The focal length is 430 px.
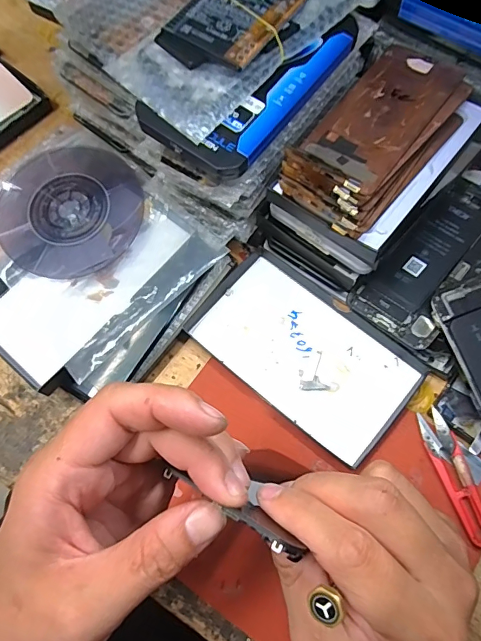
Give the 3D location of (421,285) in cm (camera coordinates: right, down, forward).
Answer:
(14.9, -2.8, 35.2)

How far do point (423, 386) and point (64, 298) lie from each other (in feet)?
1.003

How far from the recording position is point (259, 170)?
323 mm

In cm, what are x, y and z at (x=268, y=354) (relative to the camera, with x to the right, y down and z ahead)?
(2.4, 3.0, 36.2)

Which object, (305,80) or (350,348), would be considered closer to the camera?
(305,80)

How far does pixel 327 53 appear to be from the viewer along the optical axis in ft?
1.046

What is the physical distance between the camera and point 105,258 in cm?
36.6

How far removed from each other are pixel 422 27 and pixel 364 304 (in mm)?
232

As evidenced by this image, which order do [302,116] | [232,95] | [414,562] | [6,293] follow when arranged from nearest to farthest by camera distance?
[414,562]
[232,95]
[302,116]
[6,293]

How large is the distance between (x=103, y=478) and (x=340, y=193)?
0.223m

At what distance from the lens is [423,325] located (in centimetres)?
34.0

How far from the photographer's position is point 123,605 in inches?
6.16

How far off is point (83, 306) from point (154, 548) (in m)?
0.242

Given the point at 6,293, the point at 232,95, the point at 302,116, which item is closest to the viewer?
the point at 232,95

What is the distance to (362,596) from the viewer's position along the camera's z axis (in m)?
0.150

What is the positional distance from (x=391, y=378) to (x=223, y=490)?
22.2 cm

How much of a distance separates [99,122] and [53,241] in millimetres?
113

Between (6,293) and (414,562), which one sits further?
(6,293)

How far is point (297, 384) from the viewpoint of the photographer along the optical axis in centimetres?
34.9

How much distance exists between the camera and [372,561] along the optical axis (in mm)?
153

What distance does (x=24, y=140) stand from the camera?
0.459 meters

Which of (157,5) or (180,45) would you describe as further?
(157,5)

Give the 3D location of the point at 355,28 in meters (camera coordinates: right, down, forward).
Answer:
(0.084, -0.208, 0.327)
